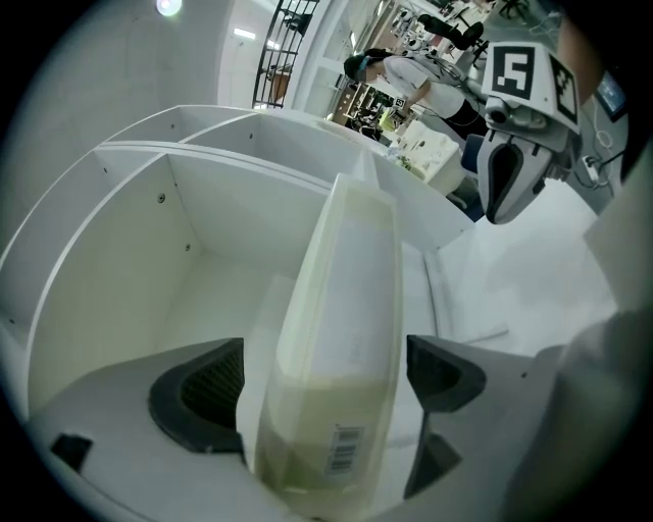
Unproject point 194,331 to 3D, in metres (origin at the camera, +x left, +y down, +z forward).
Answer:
(0.259, 0.142, 0.222)

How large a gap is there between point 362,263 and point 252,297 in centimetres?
28.4

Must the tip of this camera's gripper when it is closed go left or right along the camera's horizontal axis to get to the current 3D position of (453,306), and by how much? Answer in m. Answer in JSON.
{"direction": "right", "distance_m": 0.422}

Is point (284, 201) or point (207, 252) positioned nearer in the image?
point (284, 201)

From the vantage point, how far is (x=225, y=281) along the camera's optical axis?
29.7 centimetres

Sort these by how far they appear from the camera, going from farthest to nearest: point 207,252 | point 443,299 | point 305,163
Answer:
point 443,299, point 305,163, point 207,252

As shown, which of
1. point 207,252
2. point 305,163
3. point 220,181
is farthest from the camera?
point 305,163

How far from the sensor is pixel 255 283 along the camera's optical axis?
0.321 meters

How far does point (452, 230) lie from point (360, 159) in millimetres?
448

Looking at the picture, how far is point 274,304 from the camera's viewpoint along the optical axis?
12.39 inches

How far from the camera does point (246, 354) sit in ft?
0.796

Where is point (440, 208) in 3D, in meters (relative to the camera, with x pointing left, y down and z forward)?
(-0.382, -0.172, 0.444)

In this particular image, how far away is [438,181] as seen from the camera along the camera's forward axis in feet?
2.463

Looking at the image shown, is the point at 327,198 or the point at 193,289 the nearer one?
the point at 327,198

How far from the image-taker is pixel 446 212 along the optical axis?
44.5 cm

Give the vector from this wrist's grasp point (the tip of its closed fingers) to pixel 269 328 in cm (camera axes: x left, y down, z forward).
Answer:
(12.8, 9.0, 17.4)

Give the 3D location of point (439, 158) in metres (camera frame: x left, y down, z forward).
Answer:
(-0.628, -0.571, 0.668)

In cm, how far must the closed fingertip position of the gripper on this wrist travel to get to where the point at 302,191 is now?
15.7

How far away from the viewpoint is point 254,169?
159mm

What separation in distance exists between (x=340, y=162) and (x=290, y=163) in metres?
0.147

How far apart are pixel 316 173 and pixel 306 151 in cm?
7.3

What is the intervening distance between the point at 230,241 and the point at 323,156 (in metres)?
0.326

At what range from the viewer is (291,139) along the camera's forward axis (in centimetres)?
34.4

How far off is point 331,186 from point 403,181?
35.1cm

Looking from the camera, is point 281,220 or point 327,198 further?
point 281,220

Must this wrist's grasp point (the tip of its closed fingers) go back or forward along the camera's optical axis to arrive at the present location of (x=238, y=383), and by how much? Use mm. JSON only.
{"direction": "back", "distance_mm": 28}

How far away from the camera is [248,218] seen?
0.221 meters
